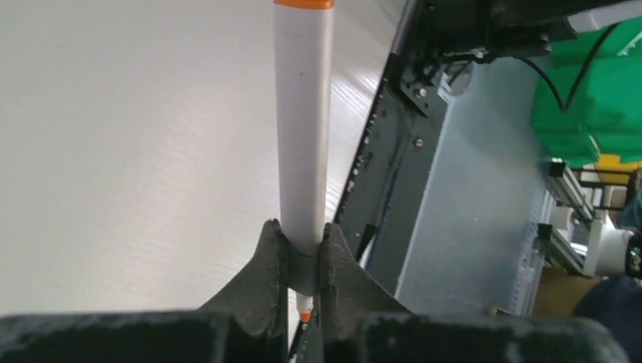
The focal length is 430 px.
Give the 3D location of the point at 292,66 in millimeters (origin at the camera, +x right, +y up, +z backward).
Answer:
(-6, 24, -89)

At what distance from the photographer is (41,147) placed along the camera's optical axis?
8.81 inches

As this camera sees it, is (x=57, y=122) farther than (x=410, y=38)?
No

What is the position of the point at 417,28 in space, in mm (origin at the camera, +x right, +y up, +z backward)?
(100, 159, -445)

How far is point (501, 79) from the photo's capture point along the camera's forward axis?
622 millimetres

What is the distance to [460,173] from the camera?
0.56 meters

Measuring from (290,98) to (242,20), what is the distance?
0.784 feet

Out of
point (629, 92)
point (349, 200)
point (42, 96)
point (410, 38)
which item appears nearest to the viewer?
point (42, 96)

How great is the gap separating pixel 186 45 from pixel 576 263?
0.91 meters

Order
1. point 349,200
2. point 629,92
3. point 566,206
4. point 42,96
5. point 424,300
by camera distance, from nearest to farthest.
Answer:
point 42,96 → point 349,200 → point 424,300 → point 629,92 → point 566,206

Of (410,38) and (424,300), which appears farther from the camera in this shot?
(424,300)

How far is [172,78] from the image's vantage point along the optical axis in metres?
0.27

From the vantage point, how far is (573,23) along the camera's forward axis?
0.36 m

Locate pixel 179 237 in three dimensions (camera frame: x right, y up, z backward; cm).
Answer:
(-9.5, -3.8, -28.6)

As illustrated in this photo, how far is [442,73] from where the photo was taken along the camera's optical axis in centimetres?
49.2

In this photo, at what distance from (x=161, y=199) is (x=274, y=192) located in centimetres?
9.4

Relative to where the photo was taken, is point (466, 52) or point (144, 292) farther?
point (466, 52)

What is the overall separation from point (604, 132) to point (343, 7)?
1.580ft

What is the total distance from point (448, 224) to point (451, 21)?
0.24m

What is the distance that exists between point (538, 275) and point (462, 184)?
0.35 meters

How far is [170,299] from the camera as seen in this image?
0.28 meters

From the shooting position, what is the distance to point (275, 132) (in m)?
0.34

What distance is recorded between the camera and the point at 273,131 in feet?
1.10
